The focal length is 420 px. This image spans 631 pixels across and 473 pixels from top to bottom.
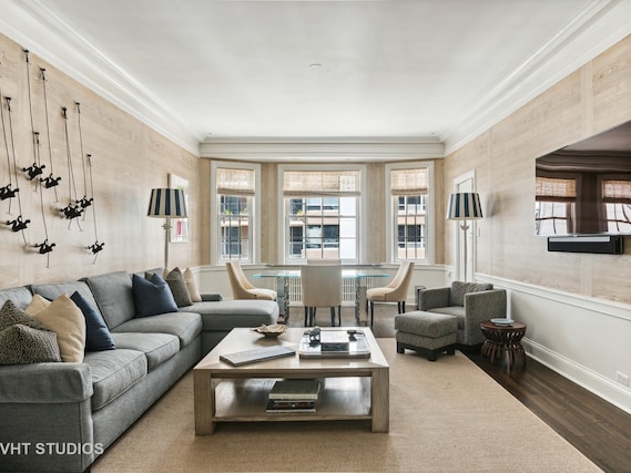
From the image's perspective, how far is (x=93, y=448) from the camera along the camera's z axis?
2.15 m

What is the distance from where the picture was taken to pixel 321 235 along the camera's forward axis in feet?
25.0

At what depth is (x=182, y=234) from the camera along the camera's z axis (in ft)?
20.0

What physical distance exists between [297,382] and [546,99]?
3.39 m

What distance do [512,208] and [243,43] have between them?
3.22m

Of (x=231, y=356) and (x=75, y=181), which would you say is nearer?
(x=231, y=356)

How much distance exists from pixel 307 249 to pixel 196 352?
12.7ft

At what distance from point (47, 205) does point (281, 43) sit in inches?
90.1

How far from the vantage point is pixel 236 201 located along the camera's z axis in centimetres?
735

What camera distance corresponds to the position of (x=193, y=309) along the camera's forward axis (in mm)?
4209

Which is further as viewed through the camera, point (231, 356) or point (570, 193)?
point (570, 193)

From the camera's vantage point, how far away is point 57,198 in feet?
11.0

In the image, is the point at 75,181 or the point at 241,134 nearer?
the point at 75,181

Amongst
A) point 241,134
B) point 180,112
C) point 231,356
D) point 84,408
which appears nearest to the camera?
point 84,408

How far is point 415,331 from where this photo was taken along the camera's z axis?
421 cm

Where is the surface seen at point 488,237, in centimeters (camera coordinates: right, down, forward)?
(212, 1, 530)

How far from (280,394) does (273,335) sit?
2.43 feet

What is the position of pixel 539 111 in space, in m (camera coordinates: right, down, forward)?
(2.13, -1.19, 4.11)

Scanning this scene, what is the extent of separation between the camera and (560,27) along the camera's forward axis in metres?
3.32

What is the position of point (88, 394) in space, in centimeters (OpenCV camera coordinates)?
(-114, 79, 208)

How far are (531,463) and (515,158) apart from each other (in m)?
3.26

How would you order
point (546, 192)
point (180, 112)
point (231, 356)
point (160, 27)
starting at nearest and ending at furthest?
point (231, 356), point (160, 27), point (546, 192), point (180, 112)

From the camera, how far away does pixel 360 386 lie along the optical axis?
307 centimetres
